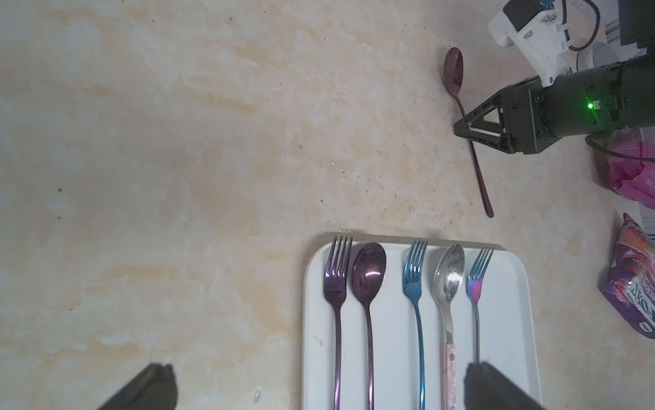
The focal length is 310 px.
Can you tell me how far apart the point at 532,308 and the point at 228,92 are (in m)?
0.438

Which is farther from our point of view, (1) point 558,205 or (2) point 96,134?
(1) point 558,205

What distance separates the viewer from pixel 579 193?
1.756 feet

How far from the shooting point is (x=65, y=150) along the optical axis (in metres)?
0.200

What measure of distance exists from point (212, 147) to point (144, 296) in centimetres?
11.7

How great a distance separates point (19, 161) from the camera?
187mm

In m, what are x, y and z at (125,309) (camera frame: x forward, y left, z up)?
(0.207, 0.140, -0.067)

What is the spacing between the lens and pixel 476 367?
0.287 feet

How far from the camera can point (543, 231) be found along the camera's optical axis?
0.466 m

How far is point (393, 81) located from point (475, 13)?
0.757ft

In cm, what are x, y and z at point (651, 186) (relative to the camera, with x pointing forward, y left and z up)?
(53.1, -51.1, 3.0)

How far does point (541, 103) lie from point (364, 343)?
0.899 feet

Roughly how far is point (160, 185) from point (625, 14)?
14.79 inches

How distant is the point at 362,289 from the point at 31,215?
9.90 inches

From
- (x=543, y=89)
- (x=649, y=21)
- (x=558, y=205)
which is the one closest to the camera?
(x=649, y=21)

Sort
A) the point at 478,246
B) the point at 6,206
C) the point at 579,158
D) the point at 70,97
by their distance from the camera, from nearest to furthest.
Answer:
the point at 6,206, the point at 70,97, the point at 478,246, the point at 579,158

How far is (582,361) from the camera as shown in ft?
1.496

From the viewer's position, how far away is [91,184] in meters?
0.205

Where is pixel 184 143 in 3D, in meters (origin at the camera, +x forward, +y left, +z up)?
(0.240, 0.117, 0.047)

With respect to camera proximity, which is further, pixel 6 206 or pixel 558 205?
pixel 558 205

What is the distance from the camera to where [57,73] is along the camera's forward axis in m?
0.203

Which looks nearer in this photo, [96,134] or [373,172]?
[96,134]

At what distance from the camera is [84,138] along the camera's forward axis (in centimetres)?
20.7
